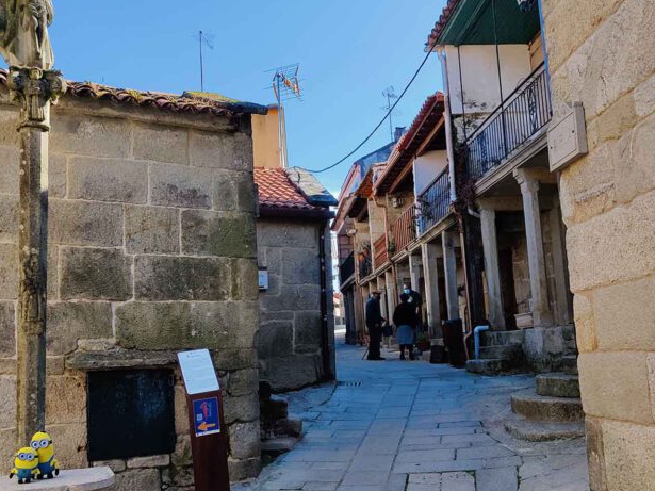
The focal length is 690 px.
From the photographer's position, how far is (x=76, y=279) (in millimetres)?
5079

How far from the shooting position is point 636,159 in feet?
10.3

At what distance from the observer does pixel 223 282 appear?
5625mm

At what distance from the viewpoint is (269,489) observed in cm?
511

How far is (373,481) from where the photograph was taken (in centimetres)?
506

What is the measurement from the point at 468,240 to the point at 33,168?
1166 cm

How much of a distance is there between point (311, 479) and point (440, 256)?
14.5 metres

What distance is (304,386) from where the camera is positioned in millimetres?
9471

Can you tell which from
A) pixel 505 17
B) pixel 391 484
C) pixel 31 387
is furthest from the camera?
pixel 505 17

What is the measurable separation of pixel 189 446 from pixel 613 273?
3.47 m

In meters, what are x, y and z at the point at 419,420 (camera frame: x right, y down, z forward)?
(0.94, 1.79, 7.08)

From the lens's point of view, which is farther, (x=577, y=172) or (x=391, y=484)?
(x=391, y=484)

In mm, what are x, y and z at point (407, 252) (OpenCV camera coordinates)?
(2461, 228, 21188)

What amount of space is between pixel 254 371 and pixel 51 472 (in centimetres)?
238

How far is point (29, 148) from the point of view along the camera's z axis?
3603 millimetres

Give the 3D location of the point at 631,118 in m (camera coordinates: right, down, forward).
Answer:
(1.41, -0.59, 3.17)

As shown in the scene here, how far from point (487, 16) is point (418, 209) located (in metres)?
6.75

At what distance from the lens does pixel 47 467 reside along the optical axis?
3.39 m

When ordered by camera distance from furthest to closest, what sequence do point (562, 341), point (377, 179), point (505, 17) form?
point (377, 179)
point (505, 17)
point (562, 341)

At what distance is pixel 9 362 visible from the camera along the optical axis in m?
4.77

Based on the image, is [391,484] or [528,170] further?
[528,170]

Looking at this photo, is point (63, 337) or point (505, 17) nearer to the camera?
point (63, 337)

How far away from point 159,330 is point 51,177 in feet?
4.59
